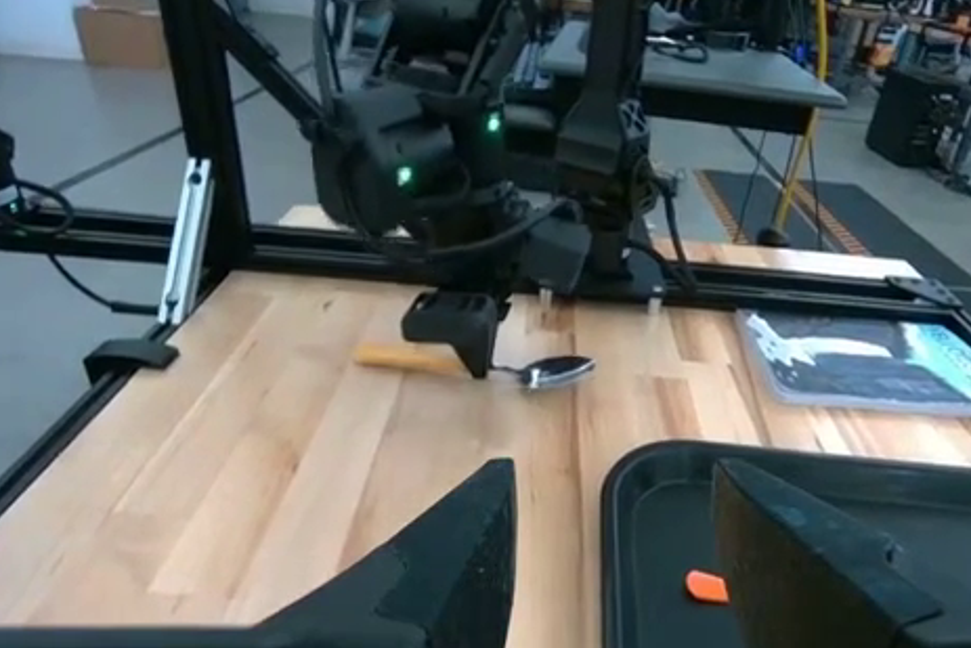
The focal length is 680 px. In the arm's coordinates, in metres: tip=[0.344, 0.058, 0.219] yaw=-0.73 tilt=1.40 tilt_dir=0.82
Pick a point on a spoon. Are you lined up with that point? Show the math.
Spoon: at (521, 372)
Going straight down, the gripper lands: below the picture
Gap right in the picture: about -0.021 m
Gap up in the picture: about 0.379 m
Picture right, in the arm's axes = (cos(yaw), sin(yaw)) = (cos(-0.73), sin(-0.73)) = (0.745, -0.667)
Picture up, in the arm's axes = (-sin(yaw), cos(yaw)) = (0.667, 0.745)
Move = gap right * picture right + gap up * picture up = -0.021 * (0.745, -0.667) + 0.379 * (0.667, 0.745) = (0.237, 0.296) m
Goal = tip + move = (0.344, 0.058) + (0.237, 0.296) = (0.581, 0.354) m
Length of the move = sqrt(0.237^2 + 0.296^2) = 0.379 m
Lined up (within 0.02 m)? 0.379 >= 0.02, so no
